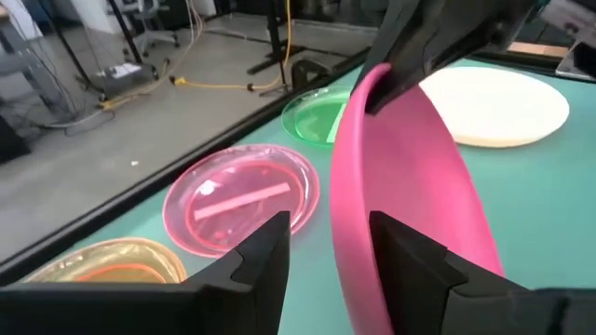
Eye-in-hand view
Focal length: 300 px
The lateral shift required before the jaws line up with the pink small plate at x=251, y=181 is 6 centimeters left.
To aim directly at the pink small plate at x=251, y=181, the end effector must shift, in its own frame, down.
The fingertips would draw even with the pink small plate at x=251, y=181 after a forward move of 21 centimeters.
